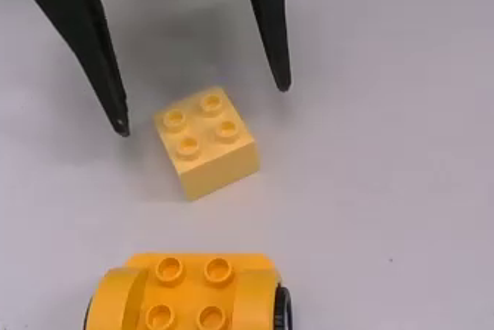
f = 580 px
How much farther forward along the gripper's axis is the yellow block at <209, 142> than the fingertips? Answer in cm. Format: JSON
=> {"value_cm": 13}
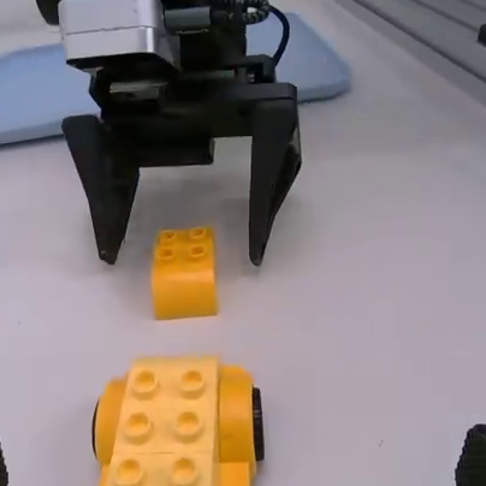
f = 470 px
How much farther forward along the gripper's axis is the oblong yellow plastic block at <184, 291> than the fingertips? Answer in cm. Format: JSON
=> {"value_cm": 14}
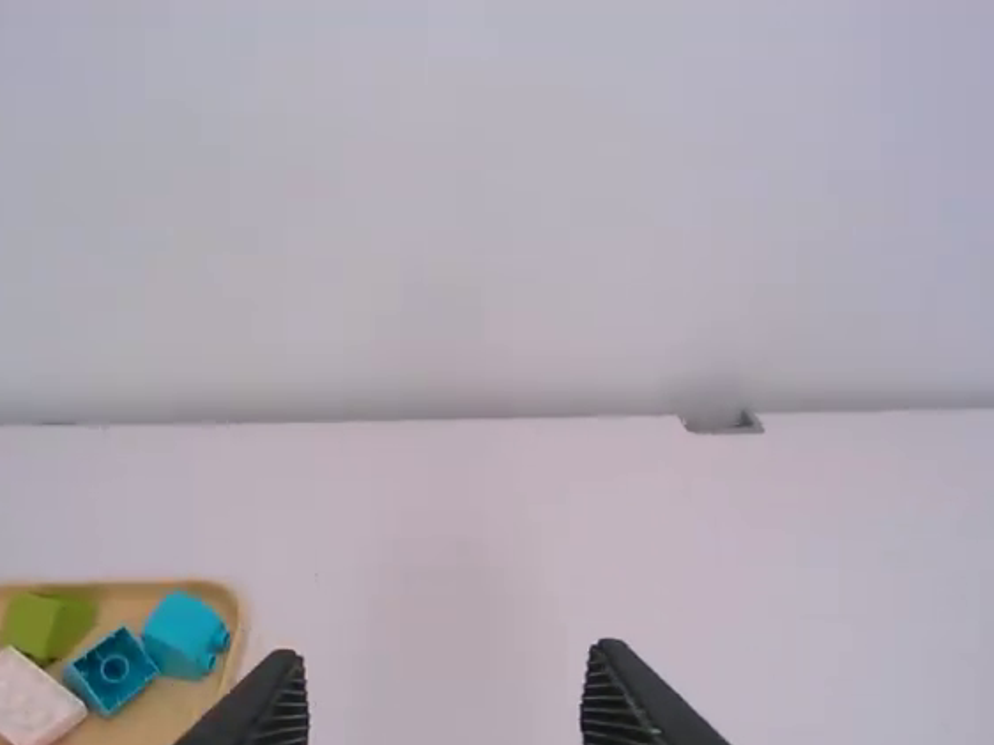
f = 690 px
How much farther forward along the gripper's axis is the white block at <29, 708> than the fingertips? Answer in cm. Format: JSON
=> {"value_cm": 17}
